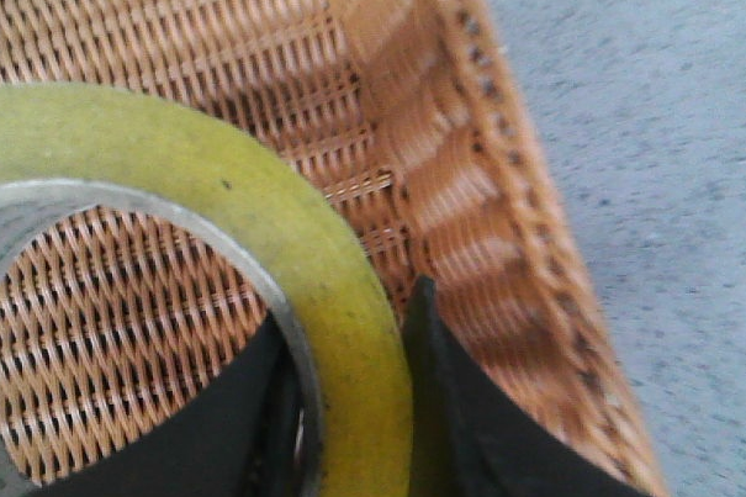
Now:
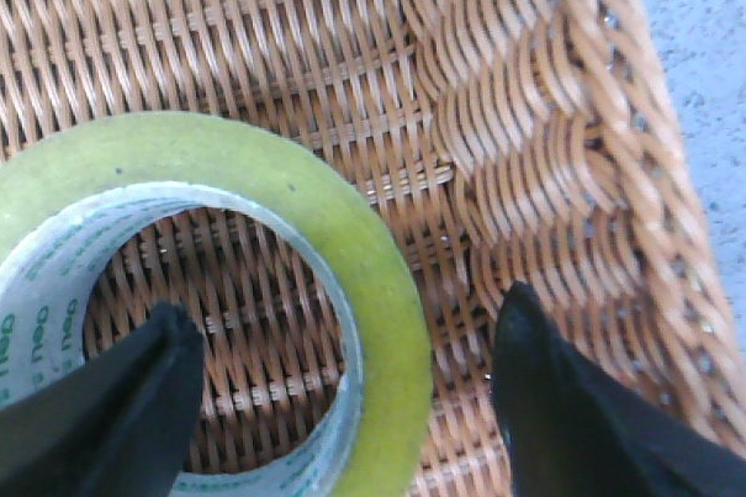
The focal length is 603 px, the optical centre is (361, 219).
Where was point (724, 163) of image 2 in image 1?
[611, 167]
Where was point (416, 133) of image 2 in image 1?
[362, 150]
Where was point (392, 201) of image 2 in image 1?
[345, 202]
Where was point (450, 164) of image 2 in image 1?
[389, 173]
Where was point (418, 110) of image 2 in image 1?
[363, 132]
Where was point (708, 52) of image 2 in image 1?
[592, 80]
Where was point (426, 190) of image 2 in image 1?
[371, 193]
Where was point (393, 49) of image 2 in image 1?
[341, 87]
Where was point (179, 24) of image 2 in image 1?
[170, 73]
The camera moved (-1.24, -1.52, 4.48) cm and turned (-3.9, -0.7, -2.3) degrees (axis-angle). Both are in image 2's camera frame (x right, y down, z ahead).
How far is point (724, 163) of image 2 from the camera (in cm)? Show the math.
Match in image 1: (611, 167)
Lens distortion: small
With the camera's turn undone = (611, 167) rotated by (3.9, 0.7, 2.3) degrees = (624, 135)
Parallax in x = 624 - 724 = -100 px
Pixels from centre = 624 - 361 = 263 px
Depth = (focal length * move right - pixels from centre * move ahead) / parallax = (603 * (-1.24) - 263 * 4.48) / (-100) = (-747.72 - 1178.24) / (-100) = -1925.96 / (-100) = 19.3 cm
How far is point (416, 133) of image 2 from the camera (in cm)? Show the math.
Match in image 1: (362, 150)
Lens distortion: small
With the camera's turn undone = (362, 150) rotated by (3.9, 0.7, 2.3) degrees = (373, 108)
Parallax in x = 373 - 416 = -43 px
Pixels from centre = 373 - 361 = 12 px
Depth = (focal length * move right - pixels from centre * move ahead) / parallax = (603 * (-1.24) - 12 * 4.48) / (-43) = (-747.72 - 53.76) / (-43) = -801.48 / (-43) = 18.6 cm
